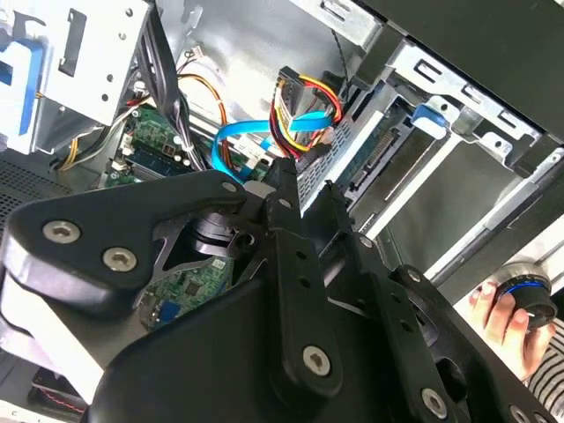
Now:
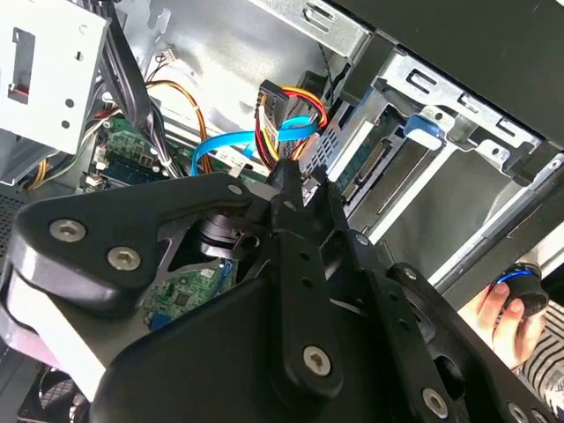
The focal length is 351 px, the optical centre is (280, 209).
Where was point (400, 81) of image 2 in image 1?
[408, 70]
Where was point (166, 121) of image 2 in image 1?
[190, 113]
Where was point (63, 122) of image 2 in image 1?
[103, 96]
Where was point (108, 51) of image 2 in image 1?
[146, 37]
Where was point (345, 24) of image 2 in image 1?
[359, 15]
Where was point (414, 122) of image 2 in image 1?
[421, 111]
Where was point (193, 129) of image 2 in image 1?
[215, 123]
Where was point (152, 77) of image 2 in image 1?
[180, 71]
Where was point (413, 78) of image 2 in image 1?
[420, 68]
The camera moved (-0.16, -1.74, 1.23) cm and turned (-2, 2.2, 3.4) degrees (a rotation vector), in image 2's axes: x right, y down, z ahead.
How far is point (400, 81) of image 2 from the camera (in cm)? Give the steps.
In image 1: (408, 70)
Lens distortion: small
With the camera's turn undone = (408, 70) rotated by (2, -2.2, -3.4) degrees = (386, 50)
Shift in y = 50 - 81 = -31 px
Pixels from centre = 50 - 209 = -159 px
Depth = (focal length * move down - pixels from centre * move ahead) / shift = (351 * (-1.74) - (-159) * 1.23) / (-31) = (-610.74 - (-195.57)) / (-31) = -415.17 / (-31) = 13.4 cm
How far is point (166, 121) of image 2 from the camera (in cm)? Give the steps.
In image 1: (190, 113)
Lens distortion: small
With the camera's turn undone = (190, 113) rotated by (2, -2.2, -3.4) degrees = (168, 105)
Shift in y = 105 - 121 = -16 px
Pixels from centre = 105 - 209 = -104 px
Depth = (focal length * move down - pixels from centre * move ahead) / shift = (351 * (-1.74) - (-104) * 1.23) / (-16) = (-610.74 - (-127.92)) / (-16) = -482.82 / (-16) = 30.2 cm
